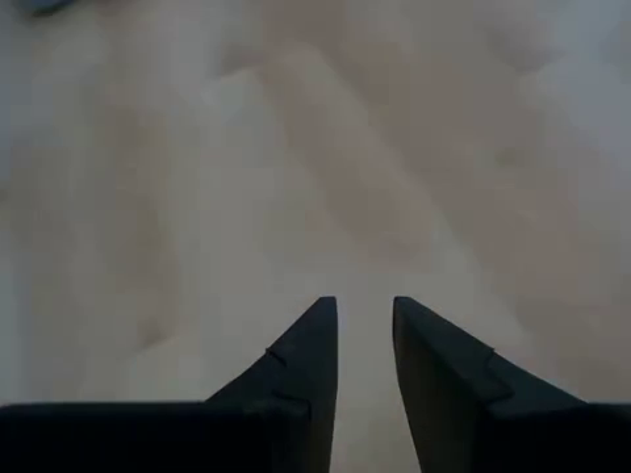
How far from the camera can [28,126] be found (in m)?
0.304

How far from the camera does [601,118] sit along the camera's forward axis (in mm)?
215

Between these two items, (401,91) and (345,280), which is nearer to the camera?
(345,280)

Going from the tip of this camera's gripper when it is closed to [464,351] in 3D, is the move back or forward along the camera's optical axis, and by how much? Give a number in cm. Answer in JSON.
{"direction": "back", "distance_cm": 3.6}

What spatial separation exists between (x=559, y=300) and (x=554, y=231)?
3.3 cm

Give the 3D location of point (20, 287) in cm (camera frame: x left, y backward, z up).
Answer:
(16.4, -24.2, -2.8)

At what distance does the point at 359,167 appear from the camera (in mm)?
232

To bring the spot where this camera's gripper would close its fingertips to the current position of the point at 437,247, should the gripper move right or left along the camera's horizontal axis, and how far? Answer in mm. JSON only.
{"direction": "right", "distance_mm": 44}

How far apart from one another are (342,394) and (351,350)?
0.019 m

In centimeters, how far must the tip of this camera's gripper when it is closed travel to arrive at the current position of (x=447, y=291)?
9.5

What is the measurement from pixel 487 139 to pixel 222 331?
16.7 cm

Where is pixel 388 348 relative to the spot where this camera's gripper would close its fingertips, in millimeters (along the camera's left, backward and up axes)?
(-18, -77, -30)

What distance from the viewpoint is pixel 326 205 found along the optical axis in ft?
0.738

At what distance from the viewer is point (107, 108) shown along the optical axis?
0.296m

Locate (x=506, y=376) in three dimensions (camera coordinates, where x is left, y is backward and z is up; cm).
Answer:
(-2.9, -6.4, -2.1)

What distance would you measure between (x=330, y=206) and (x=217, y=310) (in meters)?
0.077

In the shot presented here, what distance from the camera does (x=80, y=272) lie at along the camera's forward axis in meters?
0.238

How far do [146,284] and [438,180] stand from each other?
0.161 meters

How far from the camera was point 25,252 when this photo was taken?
0.252 m

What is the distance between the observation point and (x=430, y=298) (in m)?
0.191

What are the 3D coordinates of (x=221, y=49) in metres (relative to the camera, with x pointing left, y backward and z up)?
(0.065, -0.300, 0.131)

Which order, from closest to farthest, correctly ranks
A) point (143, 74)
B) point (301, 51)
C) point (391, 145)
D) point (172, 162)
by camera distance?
point (391, 145) → point (172, 162) → point (301, 51) → point (143, 74)

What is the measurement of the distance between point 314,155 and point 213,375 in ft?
0.416

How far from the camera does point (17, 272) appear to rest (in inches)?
9.69

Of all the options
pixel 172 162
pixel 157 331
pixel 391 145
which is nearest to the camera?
pixel 157 331

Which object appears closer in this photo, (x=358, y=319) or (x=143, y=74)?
(x=358, y=319)
